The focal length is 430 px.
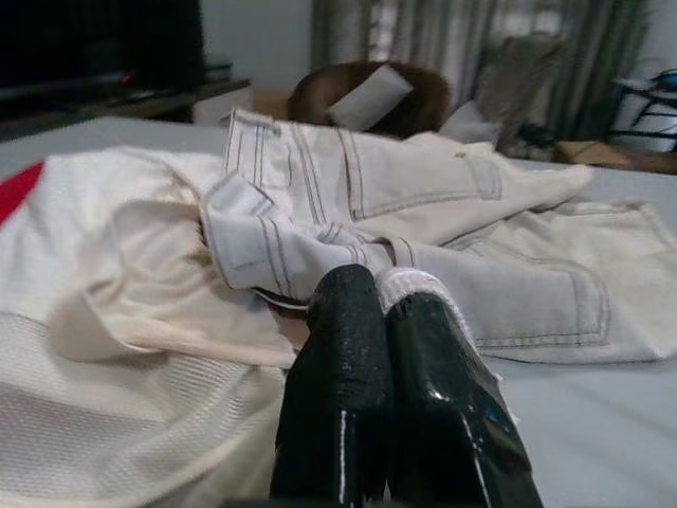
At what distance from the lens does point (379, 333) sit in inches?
2.74

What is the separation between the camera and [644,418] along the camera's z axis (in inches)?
9.31

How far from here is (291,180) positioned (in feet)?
1.27

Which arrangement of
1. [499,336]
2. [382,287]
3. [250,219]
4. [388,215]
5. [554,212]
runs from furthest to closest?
[554,212] > [388,215] > [499,336] > [250,219] > [382,287]

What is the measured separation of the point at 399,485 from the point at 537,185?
43.6 cm

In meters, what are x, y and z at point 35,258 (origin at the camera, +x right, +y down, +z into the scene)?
(-0.162, 0.002, 0.229)

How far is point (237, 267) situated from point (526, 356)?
18.2 cm

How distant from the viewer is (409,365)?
0.07 meters

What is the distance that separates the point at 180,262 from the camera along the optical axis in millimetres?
236

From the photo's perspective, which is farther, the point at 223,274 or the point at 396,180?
the point at 396,180

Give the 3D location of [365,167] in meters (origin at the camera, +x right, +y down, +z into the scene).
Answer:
(0.022, -0.077, 0.379)

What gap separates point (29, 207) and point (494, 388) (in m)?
0.30

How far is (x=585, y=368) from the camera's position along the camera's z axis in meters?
0.27

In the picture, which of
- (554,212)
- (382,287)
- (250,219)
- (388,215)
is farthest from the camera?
(554,212)

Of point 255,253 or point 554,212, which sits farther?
point 554,212

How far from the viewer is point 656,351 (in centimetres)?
27.3

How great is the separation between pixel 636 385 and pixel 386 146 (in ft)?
0.87

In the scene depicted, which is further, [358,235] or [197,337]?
[358,235]

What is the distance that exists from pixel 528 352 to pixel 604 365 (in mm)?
52

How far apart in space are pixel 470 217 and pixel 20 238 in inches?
12.15

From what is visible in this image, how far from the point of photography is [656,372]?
26.7cm

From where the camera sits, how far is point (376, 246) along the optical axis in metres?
0.25

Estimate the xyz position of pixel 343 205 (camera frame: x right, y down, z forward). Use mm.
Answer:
(3, -42, 364)
